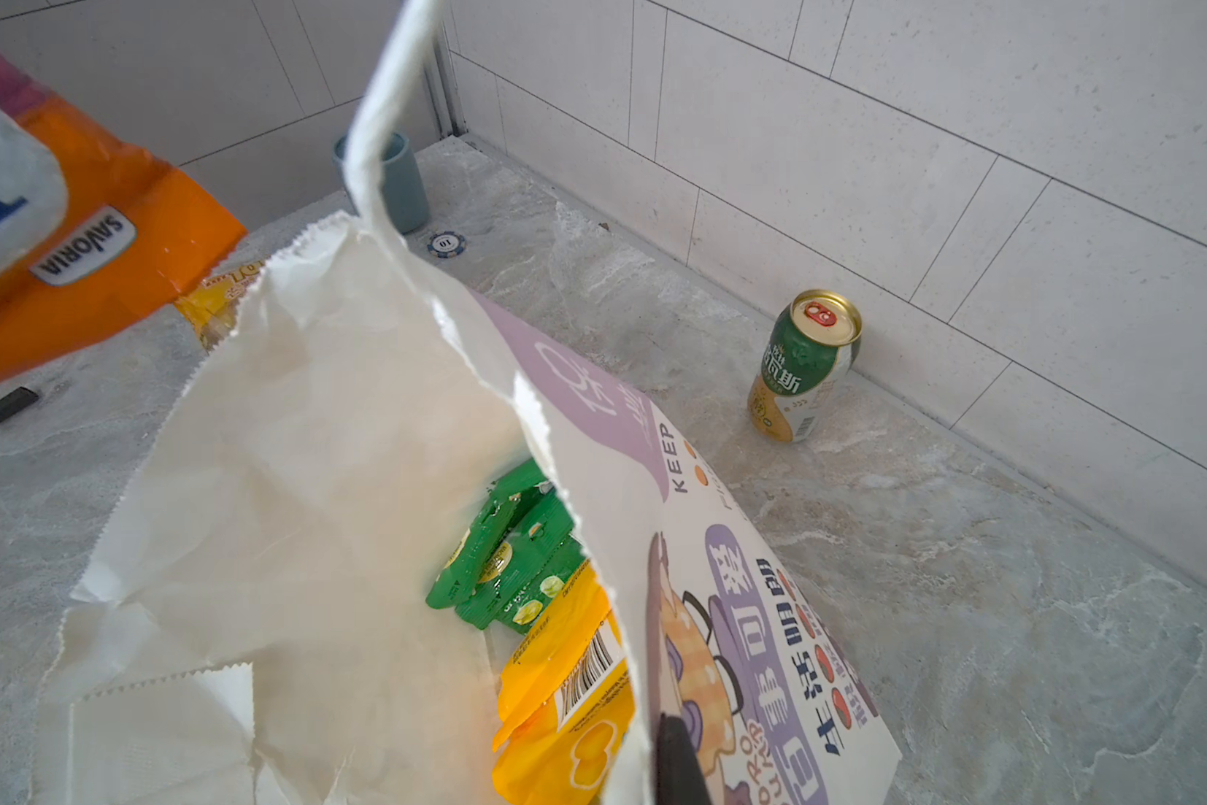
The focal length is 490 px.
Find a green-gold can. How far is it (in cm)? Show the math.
Location: (814, 341)
Edges: (767, 346), (837, 382)
Size in the image = √((837 − 767)² + (382 − 346)²) = 79 px
True size ≈ 5.9 cm
Depth = focal length × true size / size in the image = 490 × 5.9 / 79 = 36.6 cm
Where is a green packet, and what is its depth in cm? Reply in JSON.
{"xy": [484, 536], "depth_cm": 30.1}
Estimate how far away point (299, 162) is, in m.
0.586
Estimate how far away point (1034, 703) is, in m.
0.353
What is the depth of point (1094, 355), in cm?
38.3
